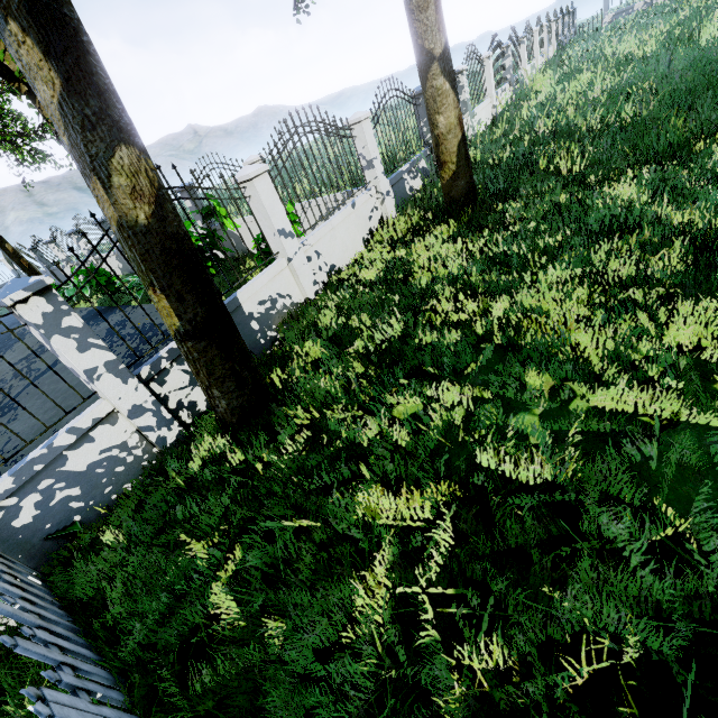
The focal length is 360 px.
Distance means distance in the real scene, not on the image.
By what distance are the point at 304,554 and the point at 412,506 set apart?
864 millimetres

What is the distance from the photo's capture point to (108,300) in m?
13.4

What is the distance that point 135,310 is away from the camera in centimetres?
1162

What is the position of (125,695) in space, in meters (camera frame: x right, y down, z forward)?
(-1.40, 2.01, 2.15)

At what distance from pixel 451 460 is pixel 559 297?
7.58 feet

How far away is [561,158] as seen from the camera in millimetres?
6898

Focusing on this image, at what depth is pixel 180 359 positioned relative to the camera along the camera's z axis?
4.65 metres

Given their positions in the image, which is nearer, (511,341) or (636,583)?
(636,583)

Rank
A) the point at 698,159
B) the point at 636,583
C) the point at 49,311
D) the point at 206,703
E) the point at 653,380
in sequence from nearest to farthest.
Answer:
1. the point at 636,583
2. the point at 206,703
3. the point at 653,380
4. the point at 49,311
5. the point at 698,159

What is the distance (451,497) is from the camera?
2.69m

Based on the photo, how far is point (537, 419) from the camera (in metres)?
3.28

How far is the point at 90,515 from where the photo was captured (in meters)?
3.94

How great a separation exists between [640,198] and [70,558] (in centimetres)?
818

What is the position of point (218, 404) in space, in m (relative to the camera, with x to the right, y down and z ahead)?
(-1.55, 0.50, 3.96)

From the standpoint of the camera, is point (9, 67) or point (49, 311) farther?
point (9, 67)

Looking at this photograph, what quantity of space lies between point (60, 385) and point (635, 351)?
1099cm

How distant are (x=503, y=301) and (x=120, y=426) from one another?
4716 millimetres

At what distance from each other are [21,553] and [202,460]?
179 cm

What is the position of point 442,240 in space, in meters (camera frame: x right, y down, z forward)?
(1.57, -2.22, 6.73)

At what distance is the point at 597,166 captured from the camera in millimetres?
6539

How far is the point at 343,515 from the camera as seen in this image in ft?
9.12

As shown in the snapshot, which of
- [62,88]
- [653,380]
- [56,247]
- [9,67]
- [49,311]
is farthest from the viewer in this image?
[56,247]
